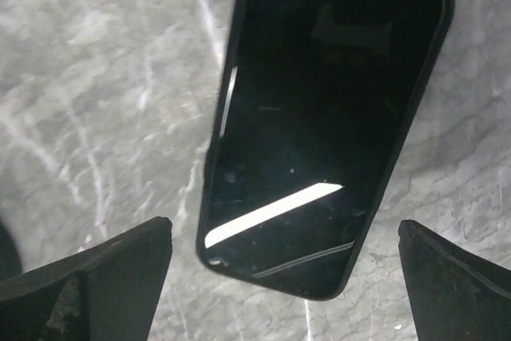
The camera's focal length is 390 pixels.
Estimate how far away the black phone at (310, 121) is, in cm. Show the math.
True span ≈ 7.8 cm
Edge pixels: (218, 105), (406, 139)
Span in the image = √((406 − 218)² + (139 − 105)²) = 191 px
Distance from the camera = focal length × true span / span in the image = 390 × 7.8 / 191 = 15.9 cm
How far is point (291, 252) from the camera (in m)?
0.182
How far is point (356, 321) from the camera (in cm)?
21.0
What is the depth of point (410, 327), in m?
0.207
